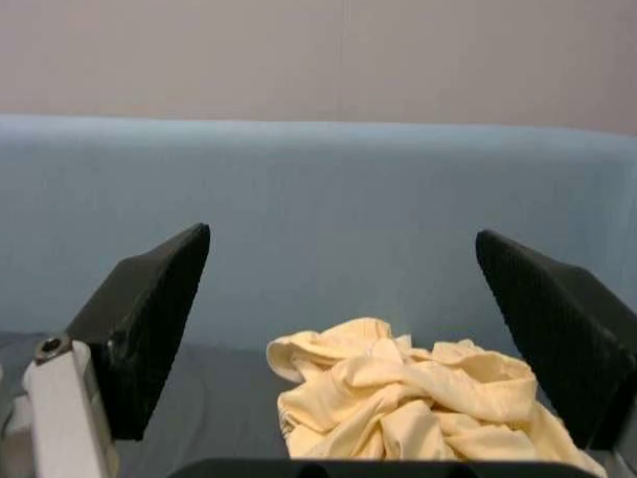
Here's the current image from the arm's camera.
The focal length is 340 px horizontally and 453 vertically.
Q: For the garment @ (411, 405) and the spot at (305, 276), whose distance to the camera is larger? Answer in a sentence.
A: The spot at (305, 276) is further away.
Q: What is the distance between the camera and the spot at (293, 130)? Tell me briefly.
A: Roughly 721 mm.
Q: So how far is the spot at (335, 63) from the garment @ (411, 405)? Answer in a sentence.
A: My estimate is 605 mm.
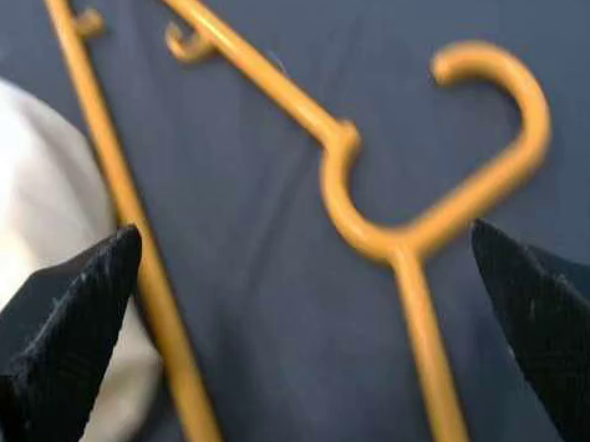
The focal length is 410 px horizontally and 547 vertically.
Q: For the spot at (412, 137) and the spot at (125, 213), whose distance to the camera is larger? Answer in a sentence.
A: The spot at (412, 137) is further away.
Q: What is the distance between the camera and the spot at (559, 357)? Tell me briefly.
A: Roughly 89 mm.
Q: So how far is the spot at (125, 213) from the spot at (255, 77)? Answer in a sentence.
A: My estimate is 84 mm.
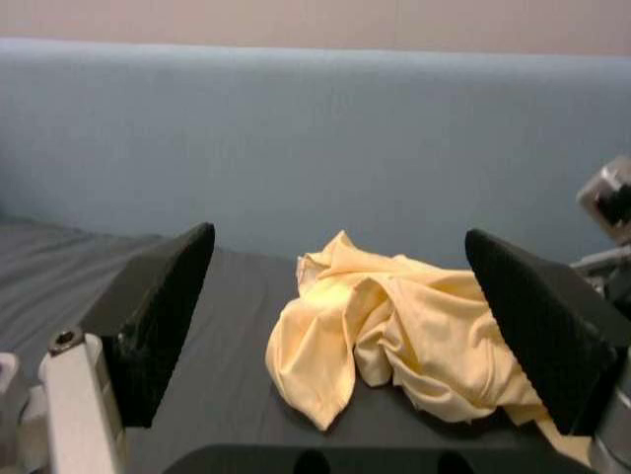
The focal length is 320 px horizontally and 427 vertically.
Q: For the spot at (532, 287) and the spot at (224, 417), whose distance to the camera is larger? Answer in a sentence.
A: The spot at (224, 417) is further away.
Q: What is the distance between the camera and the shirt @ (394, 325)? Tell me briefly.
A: Roughly 360 mm.
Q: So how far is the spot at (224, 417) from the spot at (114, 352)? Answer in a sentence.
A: My estimate is 311 mm.
